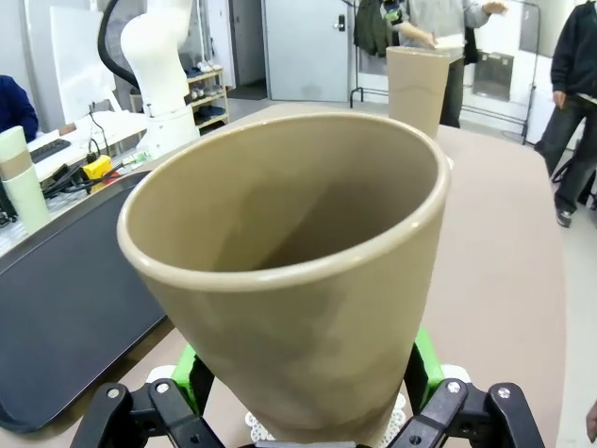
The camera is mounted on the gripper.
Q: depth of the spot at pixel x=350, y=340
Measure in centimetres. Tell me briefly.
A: The spot at pixel x=350, y=340 lies at roughly 6.6 centimetres from the camera.
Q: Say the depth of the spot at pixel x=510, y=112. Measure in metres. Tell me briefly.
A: The range from the camera to the spot at pixel x=510, y=112 is 3.165 metres.
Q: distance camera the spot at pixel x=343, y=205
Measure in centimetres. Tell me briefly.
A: The range from the camera to the spot at pixel x=343, y=205 is 12.1 centimetres.
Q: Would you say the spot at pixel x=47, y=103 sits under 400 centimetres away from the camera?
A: Yes
